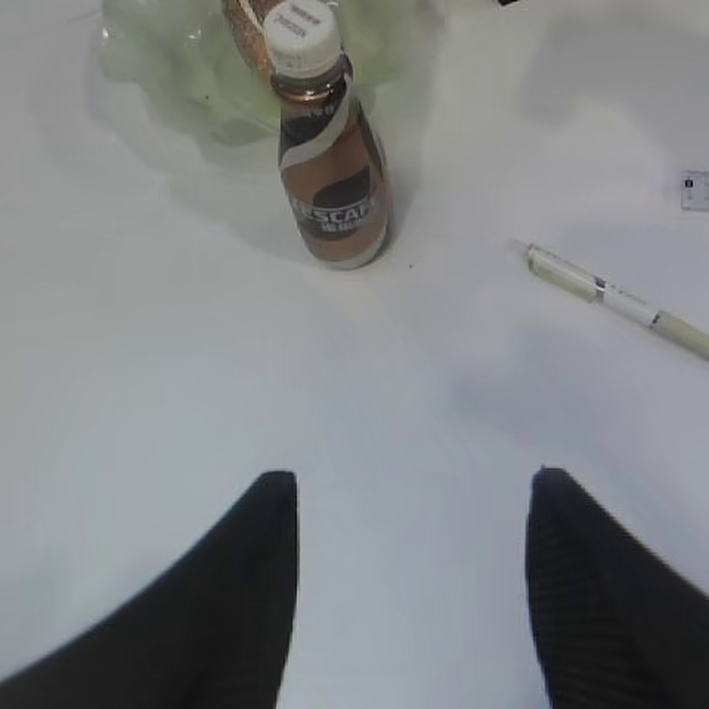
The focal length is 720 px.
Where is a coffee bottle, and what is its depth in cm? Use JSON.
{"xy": [333, 169], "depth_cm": 36.2}
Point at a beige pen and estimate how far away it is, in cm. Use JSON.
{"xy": [563, 273], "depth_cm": 42.4}
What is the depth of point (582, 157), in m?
0.47
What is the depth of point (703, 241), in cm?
43.6
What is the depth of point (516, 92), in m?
0.50
